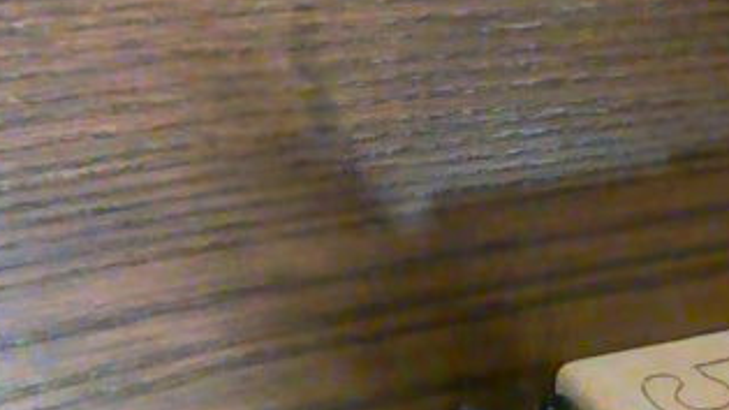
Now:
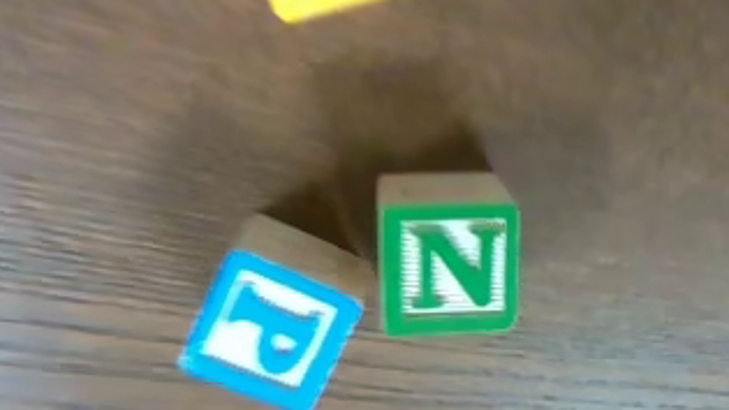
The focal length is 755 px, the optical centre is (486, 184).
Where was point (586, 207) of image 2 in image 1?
out of view
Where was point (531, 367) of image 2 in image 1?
out of view
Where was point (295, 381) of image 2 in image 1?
out of view
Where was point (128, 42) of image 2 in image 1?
out of view
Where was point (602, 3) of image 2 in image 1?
out of view
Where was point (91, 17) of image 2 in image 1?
out of view
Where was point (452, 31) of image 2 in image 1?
out of view
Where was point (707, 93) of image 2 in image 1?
out of view
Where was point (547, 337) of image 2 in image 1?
out of view
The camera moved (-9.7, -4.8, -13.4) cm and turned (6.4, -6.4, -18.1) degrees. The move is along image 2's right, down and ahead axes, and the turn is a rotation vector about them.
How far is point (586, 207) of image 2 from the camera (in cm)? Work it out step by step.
Match in image 1: out of view, so can't triangulate
Depth by eye ≈ 19.9 cm
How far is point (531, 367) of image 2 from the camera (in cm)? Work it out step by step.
Match in image 1: out of view, so can't triangulate
Depth by eye ≈ 20.7 cm
